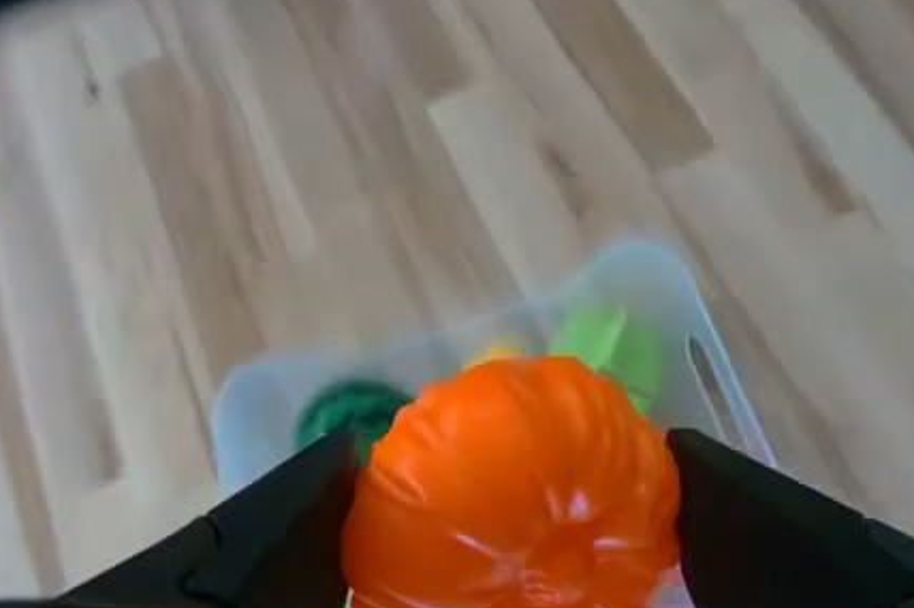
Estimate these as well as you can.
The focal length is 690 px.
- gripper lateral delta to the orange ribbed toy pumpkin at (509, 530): Left 0.4 centimeters.
